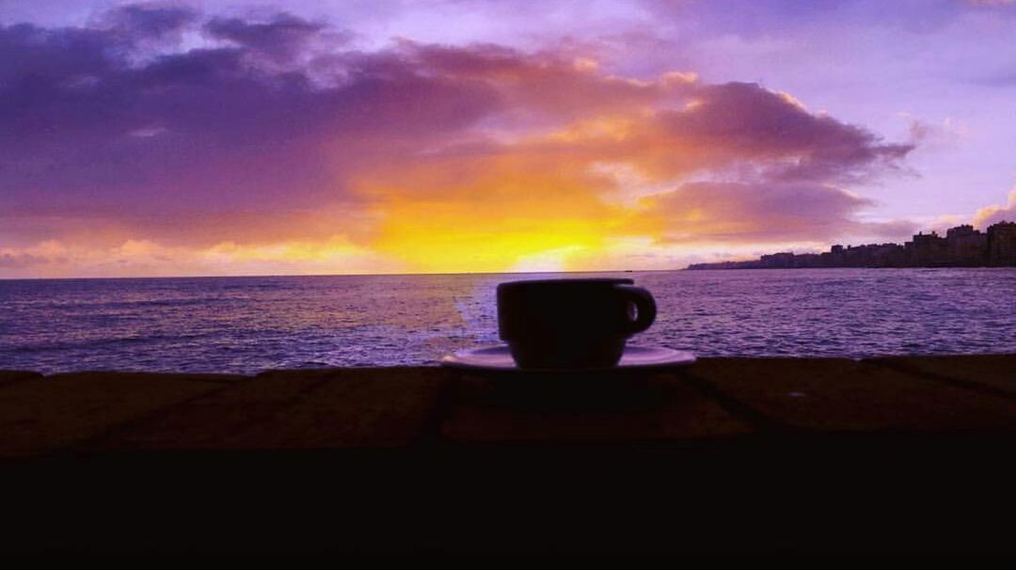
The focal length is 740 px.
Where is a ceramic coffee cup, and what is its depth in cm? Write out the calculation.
Location: (571, 321)
Endpoints: (498, 325), (655, 315)
Apparent size = sqrt((655 - 498)^2 + (325 - 315)^2) = 157 px
Real size: about 8.7 cm
Distance from the camera = focal length * real size / apparent size = 740 * 8.7 / 157 = 41.0 cm
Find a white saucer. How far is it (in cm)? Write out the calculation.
Location: (506, 361)
Endpoints: (441, 361), (693, 358)
Apparent size = sqrt((693 - 441)^2 + (361 - 358)^2) = 252 px
Real size: about 15.1 cm
Distance from the camera = focal length * real size / apparent size = 740 * 15.1 / 252 = 44.3 cm
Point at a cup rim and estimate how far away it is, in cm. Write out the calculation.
Location: (567, 281)
Endpoints: (498, 284), (634, 279)
Apparent size = sqrt((634 - 498)^2 + (284 - 279)^2) = 136 px
Real size: about 7.4 cm
Distance from the camera = focal length * real size / apparent size = 740 * 7.4 / 136 = 40.3 cm
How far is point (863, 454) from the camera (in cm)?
32.5
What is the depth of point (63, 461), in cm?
32.2
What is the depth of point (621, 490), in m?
0.321
